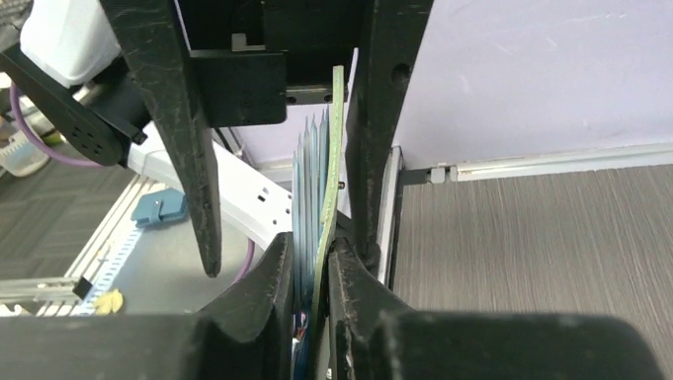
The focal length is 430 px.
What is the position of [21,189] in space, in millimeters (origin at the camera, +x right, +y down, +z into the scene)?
(-2204, -7, 2872)

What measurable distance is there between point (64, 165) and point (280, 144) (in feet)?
9.28

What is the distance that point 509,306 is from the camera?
482mm

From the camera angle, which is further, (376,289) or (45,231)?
(45,231)

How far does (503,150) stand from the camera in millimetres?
705

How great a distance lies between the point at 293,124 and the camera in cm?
74.3

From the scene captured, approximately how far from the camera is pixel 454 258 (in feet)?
1.80

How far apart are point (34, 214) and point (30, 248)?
0.36 m

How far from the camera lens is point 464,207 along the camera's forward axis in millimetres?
602

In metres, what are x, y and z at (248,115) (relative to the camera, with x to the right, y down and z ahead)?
(-0.043, -0.036, 0.206)

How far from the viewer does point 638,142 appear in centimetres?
64.9

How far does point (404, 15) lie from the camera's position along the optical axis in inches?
5.76

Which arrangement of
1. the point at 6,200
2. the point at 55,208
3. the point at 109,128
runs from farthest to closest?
the point at 6,200 → the point at 55,208 → the point at 109,128

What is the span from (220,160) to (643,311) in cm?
44.9

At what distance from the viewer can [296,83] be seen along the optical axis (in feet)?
0.65

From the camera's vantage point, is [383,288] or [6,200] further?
[6,200]

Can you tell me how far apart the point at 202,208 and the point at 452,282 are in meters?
0.42

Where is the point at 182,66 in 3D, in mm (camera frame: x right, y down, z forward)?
(-53, -42, 144)

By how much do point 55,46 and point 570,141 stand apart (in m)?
0.68

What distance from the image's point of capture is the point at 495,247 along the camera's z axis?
54.2 centimetres

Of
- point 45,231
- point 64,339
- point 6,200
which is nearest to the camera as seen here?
point 64,339

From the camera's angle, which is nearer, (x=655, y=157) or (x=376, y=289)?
(x=376, y=289)

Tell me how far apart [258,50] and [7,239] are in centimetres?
299.0
